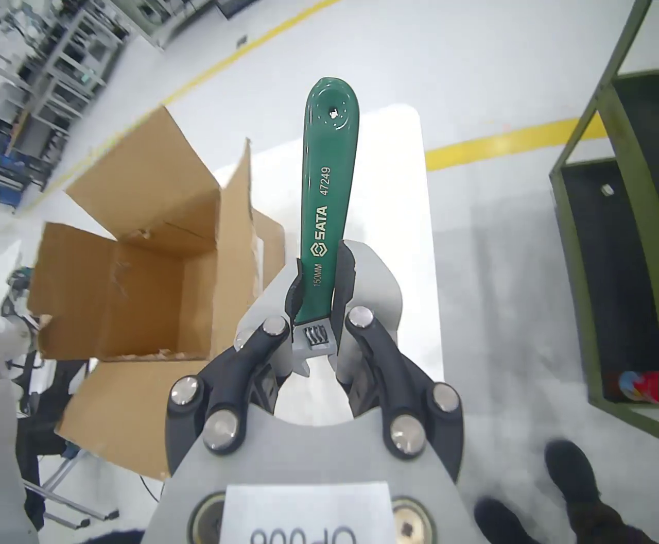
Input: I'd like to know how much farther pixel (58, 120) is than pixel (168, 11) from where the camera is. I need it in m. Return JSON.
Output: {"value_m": 1.32}
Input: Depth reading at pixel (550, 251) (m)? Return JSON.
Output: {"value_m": 0.76}
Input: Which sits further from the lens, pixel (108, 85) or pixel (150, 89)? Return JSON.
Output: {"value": "pixel (108, 85)"}
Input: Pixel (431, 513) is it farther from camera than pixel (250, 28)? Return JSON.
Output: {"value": false}
